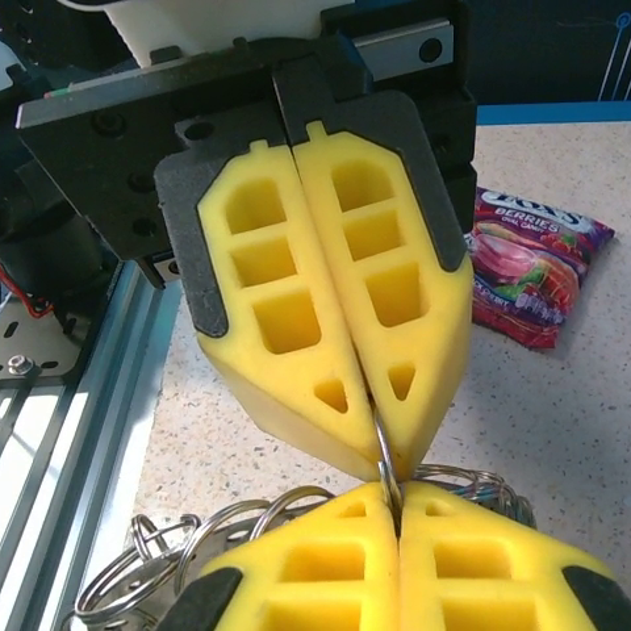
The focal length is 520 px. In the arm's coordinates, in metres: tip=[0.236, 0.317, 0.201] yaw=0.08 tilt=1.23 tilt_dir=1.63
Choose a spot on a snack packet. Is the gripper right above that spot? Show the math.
Snack packet: pixel (531, 250)
Spot straight below the gripper: (400, 511)
Offset right in the image ≈ 0.111 m
Offset up in the image ≈ 0.276 m
Image right, in the arm's axes = (cos(yaw), sin(yaw)) = (cos(0.08), sin(0.08)) = (0.997, 0.080)
Image up, in the arm's axes = (-sin(yaw), cos(yaw)) = (-0.080, 0.997)
Move = offset right · image right + offset up · image up = 0.111 · (0.997, 0.080) + 0.276 · (-0.080, 0.997) = (0.089, 0.284) m
Goal = tip + move = (0.236, 0.317) + (0.089, 0.284) = (0.325, 0.601) m
Distance to move = √(0.089² + 0.284²) = 0.298 m
Lined up (within 0.02 m)? 0.298 ≥ 0.02, so no
